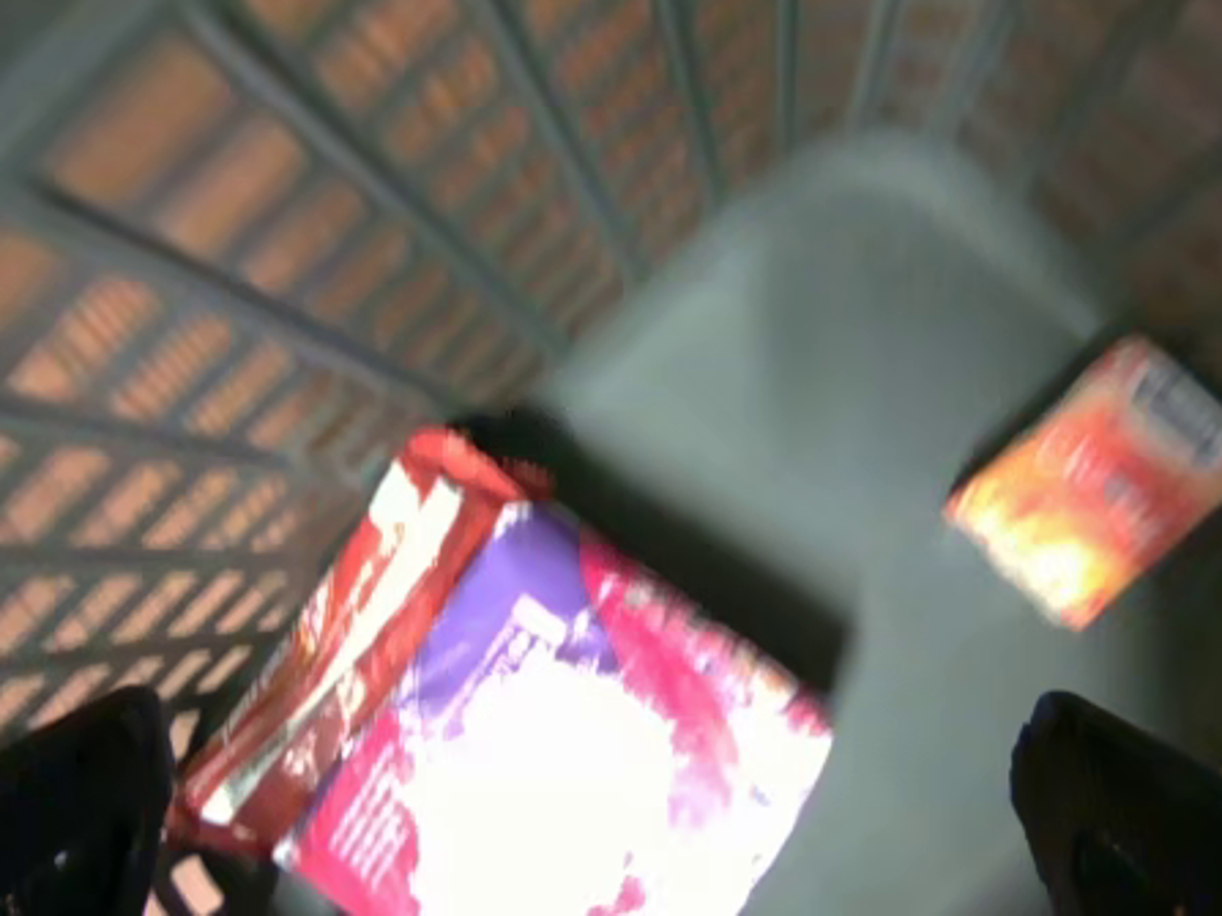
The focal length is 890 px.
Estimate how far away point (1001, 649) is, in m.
0.286
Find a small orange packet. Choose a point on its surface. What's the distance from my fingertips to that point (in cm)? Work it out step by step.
Where the fingertips would meet: pixel (578, 740), depth ≈ 9.5 cm
Small orange packet: pixel (1135, 455), depth ≈ 25.7 cm
Ahead = object depth − fingertip depth = 25.7 − 9.5 = 16.2 cm
Right of the fingertips ≈ 16.1 cm
Down from the fingertips ≈ -2.5 cm
Straight-line distance = √(ahead² + right² + down²) = √(16.2² + 16.1² + (-2.5)²) = 23.0 cm
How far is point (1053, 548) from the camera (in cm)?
25.9
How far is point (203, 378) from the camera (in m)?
0.175
